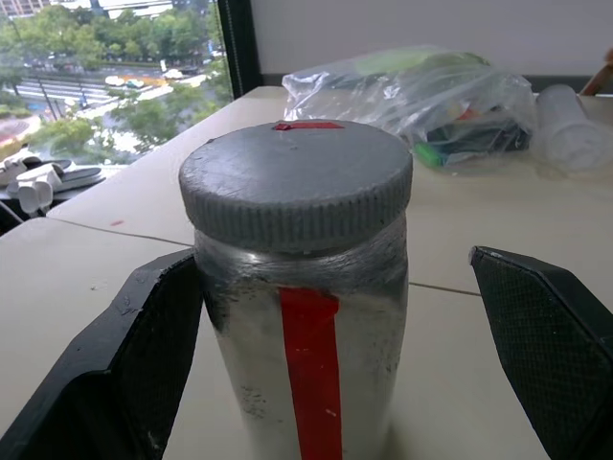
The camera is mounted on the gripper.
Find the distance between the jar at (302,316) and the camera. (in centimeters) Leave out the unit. 7.3
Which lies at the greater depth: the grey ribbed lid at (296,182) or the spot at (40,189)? spot at (40,189)
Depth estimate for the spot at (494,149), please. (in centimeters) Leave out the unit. 33.3
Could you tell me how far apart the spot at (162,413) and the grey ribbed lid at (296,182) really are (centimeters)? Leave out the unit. 5.0
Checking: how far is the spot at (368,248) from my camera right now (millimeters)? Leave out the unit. 69
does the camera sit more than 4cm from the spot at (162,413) yes
